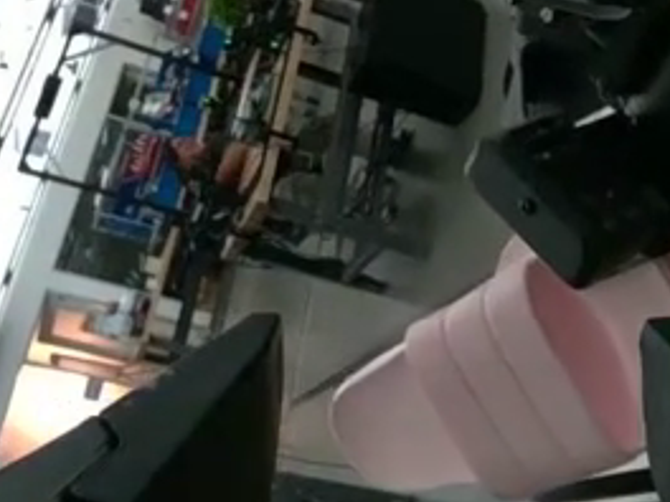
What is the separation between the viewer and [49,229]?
4637 mm

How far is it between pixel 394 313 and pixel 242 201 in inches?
35.48

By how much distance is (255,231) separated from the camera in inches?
152.23

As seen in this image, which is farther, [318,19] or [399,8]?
[318,19]

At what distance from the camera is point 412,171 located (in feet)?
14.209

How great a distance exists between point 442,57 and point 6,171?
8.124 ft

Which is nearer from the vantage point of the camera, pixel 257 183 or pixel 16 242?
pixel 257 183

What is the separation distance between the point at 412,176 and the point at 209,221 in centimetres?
109.6

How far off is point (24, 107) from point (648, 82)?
4814 millimetres

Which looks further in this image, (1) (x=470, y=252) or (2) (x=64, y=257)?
(2) (x=64, y=257)

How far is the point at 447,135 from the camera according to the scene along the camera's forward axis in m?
3.973

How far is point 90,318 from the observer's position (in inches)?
180.66

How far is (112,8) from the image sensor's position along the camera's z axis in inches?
185.80

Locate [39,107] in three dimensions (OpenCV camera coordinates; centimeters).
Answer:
(-162.8, -80.0, 465.9)

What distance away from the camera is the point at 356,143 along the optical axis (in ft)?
13.437

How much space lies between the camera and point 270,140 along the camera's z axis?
3.750 meters

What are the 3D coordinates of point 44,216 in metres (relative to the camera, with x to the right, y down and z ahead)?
(-1.583, -0.194, 4.639)

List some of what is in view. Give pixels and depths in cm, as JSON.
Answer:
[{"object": "held pink slide", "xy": [508, 373], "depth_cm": 33.5}]
